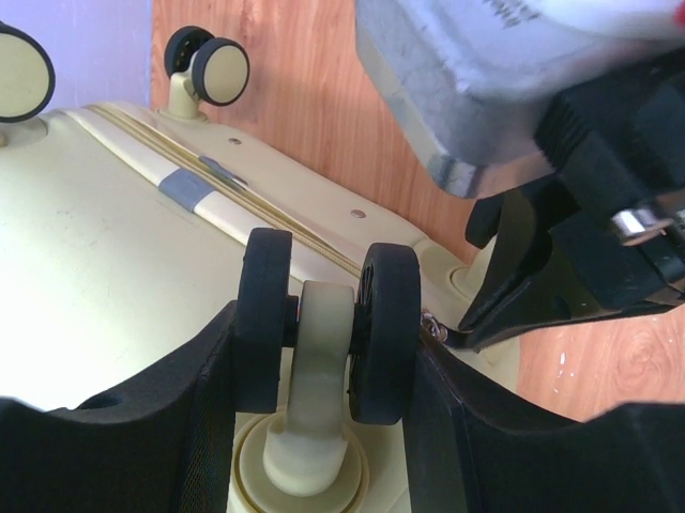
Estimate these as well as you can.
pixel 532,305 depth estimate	150 millimeters
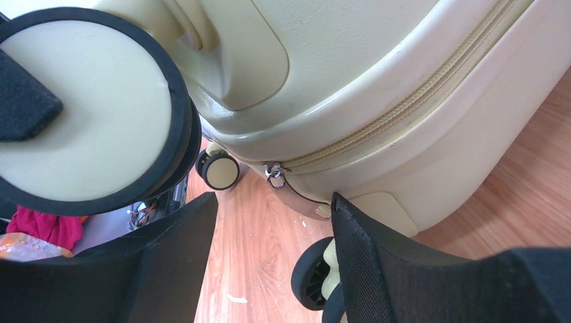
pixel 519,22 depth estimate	116 millimeters
